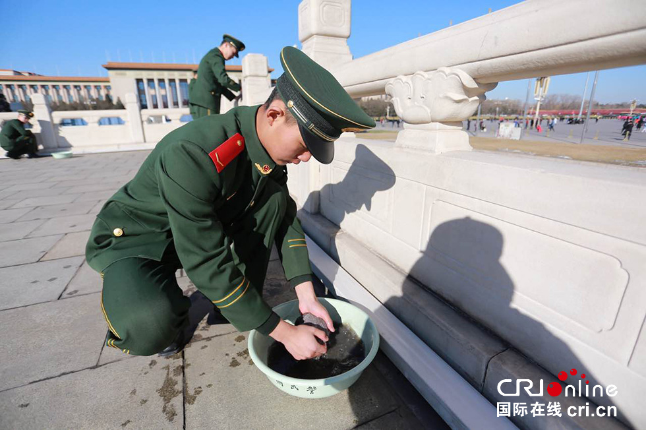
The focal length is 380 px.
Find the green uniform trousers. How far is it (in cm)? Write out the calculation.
Location: (159, 291)
Edge pixels: (106, 340), (285, 207)
Apparent span = sqrt((285 - 106)^2 + (340 - 207)^2) = 223 px
Actual span ≈ 66.5 cm
Depth = focal length * actual span / apparent span = 380 * 66.5 / 223 = 113.3 cm
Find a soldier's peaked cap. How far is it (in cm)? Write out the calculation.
Location: (318, 104)
Edge pixels: (283, 49), (338, 137)
Apparent span = sqrt((338 - 283)^2 + (137 - 49)^2) = 104 px
Actual span ≈ 27.2 cm
Depth = focal length * actual span / apparent span = 380 * 27.2 / 104 = 99.4 cm
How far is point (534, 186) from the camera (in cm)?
95.0
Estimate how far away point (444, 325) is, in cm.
115.6
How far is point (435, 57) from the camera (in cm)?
118.4
